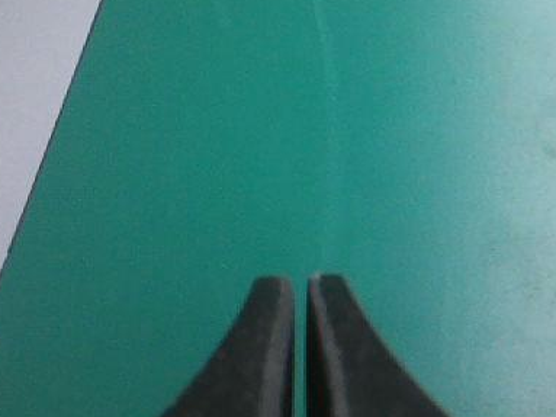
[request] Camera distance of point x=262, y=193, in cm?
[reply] About 38.9 cm
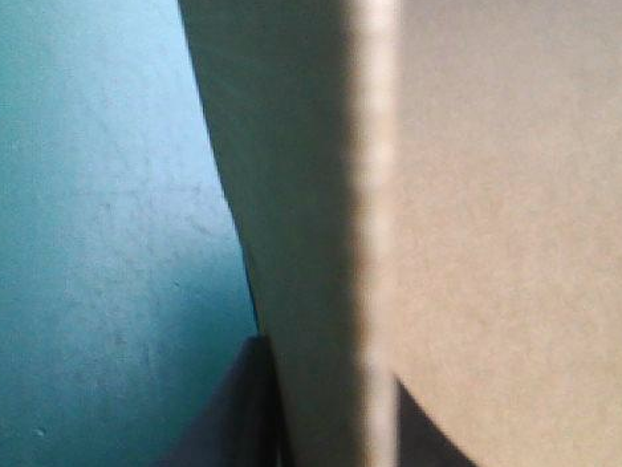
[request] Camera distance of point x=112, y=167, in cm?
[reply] About 27.2 cm
